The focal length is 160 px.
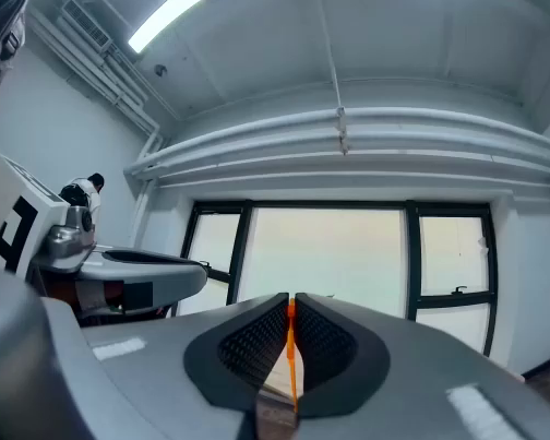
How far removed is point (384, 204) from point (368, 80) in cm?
140.0

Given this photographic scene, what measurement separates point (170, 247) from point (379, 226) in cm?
231.2

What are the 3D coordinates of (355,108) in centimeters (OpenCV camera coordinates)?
(45.2, -65.4, 77.6)

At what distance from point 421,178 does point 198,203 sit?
8.247 ft

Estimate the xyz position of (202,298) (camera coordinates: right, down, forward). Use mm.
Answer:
(-853, 902, 1773)

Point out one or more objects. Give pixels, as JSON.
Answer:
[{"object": "thin orange stick", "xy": [291, 359]}]

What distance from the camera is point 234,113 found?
6.350 ft

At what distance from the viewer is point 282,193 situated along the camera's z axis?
1.529 meters

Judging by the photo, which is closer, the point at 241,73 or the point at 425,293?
the point at 425,293

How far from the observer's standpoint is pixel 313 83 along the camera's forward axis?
155.5 centimetres

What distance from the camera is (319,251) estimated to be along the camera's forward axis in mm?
1454

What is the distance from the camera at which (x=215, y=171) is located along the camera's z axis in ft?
5.918

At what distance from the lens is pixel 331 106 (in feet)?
4.503

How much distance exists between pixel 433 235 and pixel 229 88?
2902mm

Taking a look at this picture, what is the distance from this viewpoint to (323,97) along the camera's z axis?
144.0 centimetres

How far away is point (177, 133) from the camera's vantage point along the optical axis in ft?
7.973

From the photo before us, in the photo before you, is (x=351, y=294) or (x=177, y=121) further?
(x=177, y=121)

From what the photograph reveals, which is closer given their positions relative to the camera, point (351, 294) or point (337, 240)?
point (351, 294)
